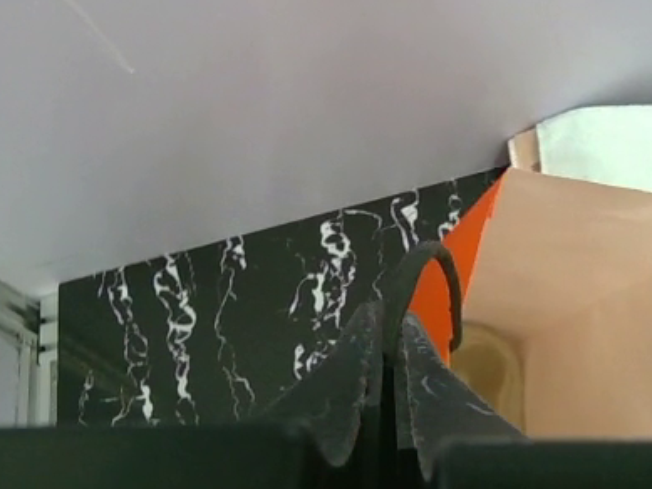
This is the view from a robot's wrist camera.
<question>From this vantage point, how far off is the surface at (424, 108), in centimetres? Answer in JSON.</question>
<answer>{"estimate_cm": 53.1}</answer>
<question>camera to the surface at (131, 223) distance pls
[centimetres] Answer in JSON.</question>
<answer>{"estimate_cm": 60.2}</answer>
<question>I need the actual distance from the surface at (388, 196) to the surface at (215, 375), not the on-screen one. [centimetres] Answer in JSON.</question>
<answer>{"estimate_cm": 23.0}</answer>
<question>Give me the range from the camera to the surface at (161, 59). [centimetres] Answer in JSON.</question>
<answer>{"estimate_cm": 44.4}</answer>
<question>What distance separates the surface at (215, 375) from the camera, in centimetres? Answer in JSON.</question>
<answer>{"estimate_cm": 58.6}</answer>
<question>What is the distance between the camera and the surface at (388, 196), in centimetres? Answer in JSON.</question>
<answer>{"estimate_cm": 63.6}</answer>
